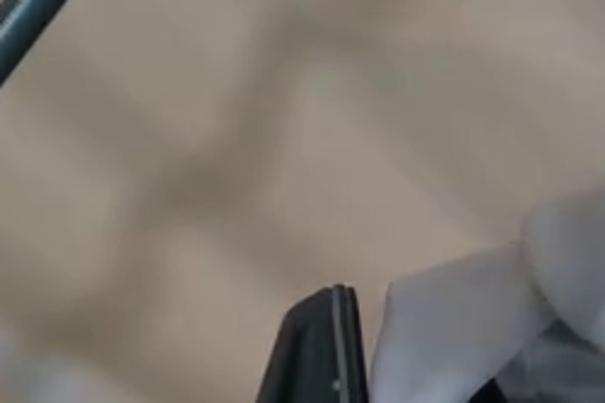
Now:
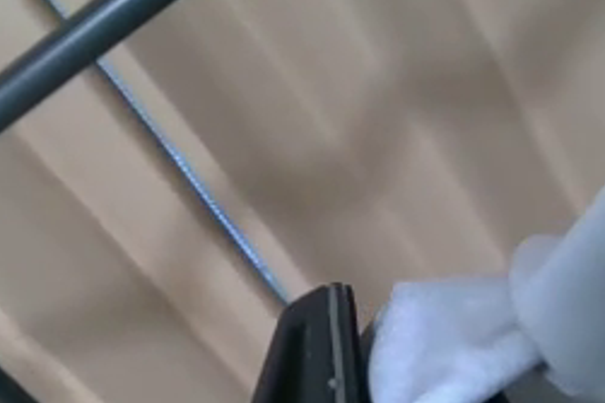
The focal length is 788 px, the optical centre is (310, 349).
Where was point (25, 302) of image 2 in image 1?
out of view
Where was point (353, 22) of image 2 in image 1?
[75, 173]
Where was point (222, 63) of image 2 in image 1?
out of view
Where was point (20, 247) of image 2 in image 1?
out of view
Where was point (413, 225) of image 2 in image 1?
[199, 323]
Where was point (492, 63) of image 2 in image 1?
[213, 166]
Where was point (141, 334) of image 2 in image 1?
out of view
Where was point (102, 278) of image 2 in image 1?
out of view
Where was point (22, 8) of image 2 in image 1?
out of view
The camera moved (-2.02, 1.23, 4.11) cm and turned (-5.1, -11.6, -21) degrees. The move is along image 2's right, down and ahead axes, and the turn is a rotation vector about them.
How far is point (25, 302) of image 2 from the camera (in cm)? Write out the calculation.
Match in image 1: out of view, so can't triangulate
Estimated depth ~ 69.1 cm
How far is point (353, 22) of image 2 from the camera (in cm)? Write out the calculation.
Match in image 1: (75, 173)
Lens distortion: small
Without the rotation = (75, 173) rotated by (5.1, 11.6, 21) degrees = (324, 61)
Shift in y = 61 - 22 = 39 px
Pixels from centre = 61 - 349 = -288 px
Depth = (focal length * move down - pixels from centre * move ahead) / shift = (788 * 1.23 - (-288) * 4.11) / 39 = (969.24 - (-1183.68)) / 39 = 2152.92 / 39 = 55.2 cm
